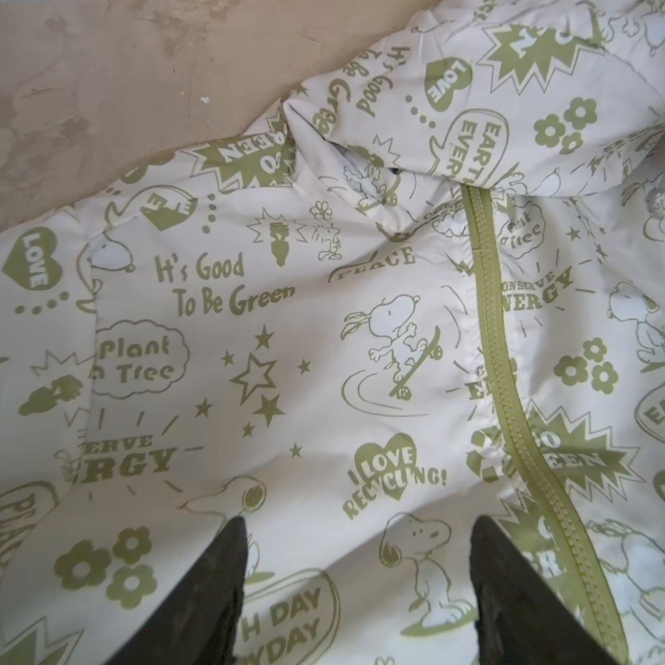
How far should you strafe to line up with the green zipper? 101 mm right, more or less.
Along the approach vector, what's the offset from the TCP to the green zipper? 39 mm.
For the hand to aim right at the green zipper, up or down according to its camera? Down.
